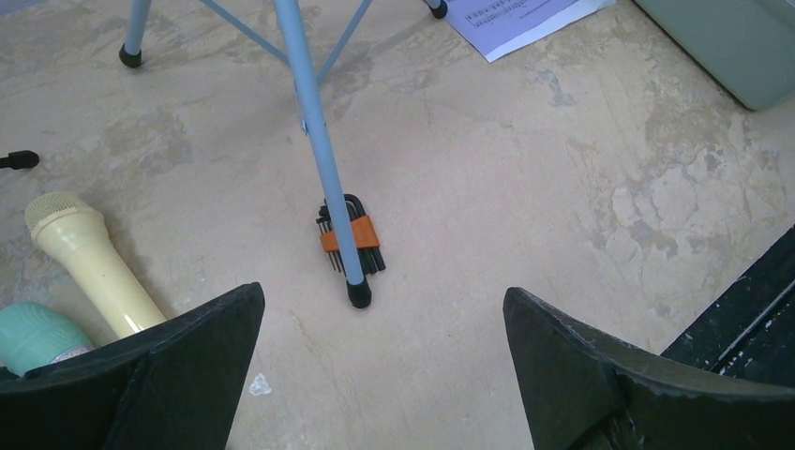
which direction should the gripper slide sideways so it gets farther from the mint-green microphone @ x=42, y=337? right
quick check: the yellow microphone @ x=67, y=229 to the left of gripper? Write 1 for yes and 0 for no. 1
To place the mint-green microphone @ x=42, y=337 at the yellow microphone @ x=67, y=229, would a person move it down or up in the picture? up
